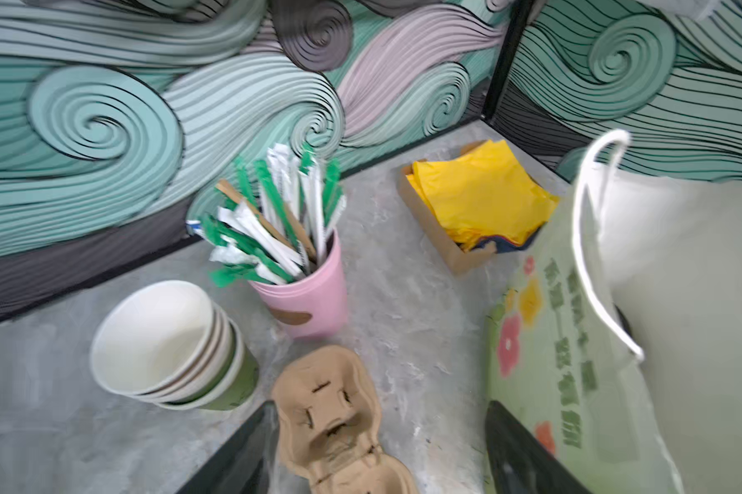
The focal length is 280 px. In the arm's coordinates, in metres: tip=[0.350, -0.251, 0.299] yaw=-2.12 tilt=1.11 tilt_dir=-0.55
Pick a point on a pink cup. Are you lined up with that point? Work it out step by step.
Pink cup: pixel (307, 305)
Going straight down, the gripper lands at: (377, 455)
Offset right in the picture ≈ -0.077 m
Offset up in the picture ≈ 0.126 m
Picture right, in the arm's axes = (cos(yaw), sin(yaw)) = (cos(-2.12), sin(-2.12)) = (-0.522, -0.853)
Picture up, in the arm's axes = (-sin(yaw), cos(yaw)) = (0.853, -0.522)
Move = offset right * picture right + offset up * picture up = -0.077 * (-0.522, -0.853) + 0.126 * (0.853, -0.522) = (0.148, 0.000) m
New position = tip + move = (0.350, -0.251) + (0.148, 0.000) = (0.498, -0.251) m
Length of the move = sqrt(0.148^2 + 0.000^2) = 0.148 m
Lined up (within 0.02 m)? 0.148 >= 0.02, so no
